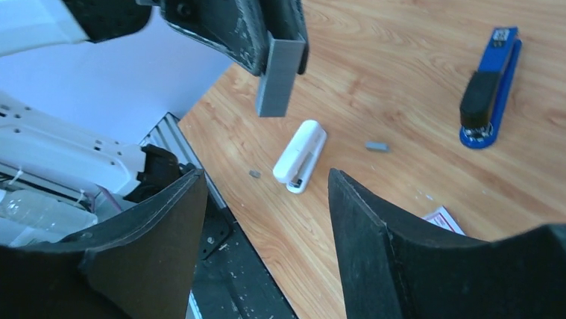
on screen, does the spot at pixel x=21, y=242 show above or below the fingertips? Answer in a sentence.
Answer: In the photo, the spot at pixel x=21, y=242 is below the fingertips.
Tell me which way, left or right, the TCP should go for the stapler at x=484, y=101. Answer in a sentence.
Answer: I'm going with right.
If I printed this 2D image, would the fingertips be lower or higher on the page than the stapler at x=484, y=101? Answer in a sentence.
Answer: In the 2D image, the fingertips appear lower than the stapler at x=484, y=101.
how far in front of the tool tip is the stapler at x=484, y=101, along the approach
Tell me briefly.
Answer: 15.6 cm along the approach axis.
